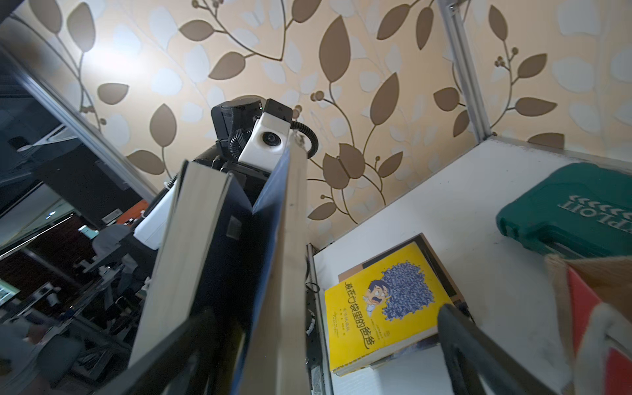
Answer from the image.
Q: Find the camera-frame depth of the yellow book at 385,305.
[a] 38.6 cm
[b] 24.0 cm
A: [a] 38.6 cm
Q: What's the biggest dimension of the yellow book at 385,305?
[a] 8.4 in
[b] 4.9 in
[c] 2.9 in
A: [a] 8.4 in
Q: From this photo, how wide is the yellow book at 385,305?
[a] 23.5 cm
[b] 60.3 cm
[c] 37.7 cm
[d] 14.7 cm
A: [d] 14.7 cm
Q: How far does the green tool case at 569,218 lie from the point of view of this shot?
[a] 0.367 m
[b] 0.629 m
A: [a] 0.367 m
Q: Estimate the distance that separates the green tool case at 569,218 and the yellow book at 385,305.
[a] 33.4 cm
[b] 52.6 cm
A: [a] 33.4 cm
